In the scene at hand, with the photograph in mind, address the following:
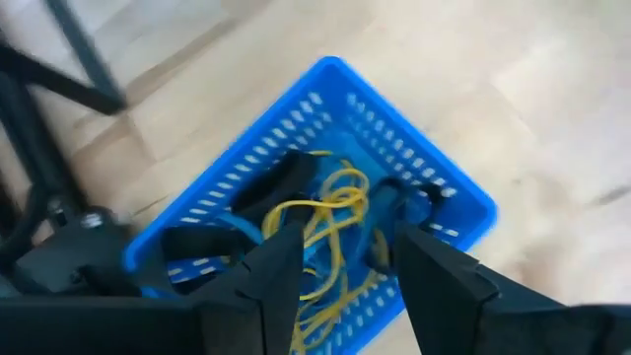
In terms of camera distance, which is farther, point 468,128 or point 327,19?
point 327,19

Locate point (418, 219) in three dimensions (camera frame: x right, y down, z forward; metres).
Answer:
(0.056, 0.022, 0.178)

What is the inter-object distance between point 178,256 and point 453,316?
0.148m

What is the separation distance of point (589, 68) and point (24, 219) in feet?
1.253

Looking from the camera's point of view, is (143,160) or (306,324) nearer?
(306,324)

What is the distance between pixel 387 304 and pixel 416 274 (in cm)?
7.0

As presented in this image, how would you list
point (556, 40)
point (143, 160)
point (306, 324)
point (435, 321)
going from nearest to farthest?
1. point (435, 321)
2. point (306, 324)
3. point (556, 40)
4. point (143, 160)

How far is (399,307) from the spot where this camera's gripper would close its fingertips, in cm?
5.6

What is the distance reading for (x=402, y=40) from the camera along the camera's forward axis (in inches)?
8.49

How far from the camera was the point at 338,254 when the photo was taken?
0.183m

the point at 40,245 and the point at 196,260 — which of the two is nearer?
the point at 196,260

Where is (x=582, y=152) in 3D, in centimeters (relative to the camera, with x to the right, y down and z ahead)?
(15.9, -1.7, 19.0)

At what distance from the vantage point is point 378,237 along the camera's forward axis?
0.581ft

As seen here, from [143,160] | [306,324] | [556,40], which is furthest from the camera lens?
[143,160]

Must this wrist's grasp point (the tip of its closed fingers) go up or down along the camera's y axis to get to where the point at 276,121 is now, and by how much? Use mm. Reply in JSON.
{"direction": "up", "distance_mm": 50}

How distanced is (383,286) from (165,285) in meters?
0.110

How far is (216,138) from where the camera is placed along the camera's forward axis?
227 millimetres

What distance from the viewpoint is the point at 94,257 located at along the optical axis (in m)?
0.203

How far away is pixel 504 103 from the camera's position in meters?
0.200

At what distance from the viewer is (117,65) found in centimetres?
24.8

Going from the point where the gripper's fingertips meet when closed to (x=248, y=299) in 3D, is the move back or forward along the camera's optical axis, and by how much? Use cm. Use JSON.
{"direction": "back", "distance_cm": 5.3}

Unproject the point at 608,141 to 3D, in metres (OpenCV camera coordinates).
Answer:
(0.173, -0.023, 0.188)

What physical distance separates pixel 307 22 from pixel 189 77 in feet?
0.314

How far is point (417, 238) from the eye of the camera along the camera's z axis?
0.090 meters

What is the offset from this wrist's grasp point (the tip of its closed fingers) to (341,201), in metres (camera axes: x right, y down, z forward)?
(0.003, -0.007, 0.070)

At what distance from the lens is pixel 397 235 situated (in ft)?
0.330
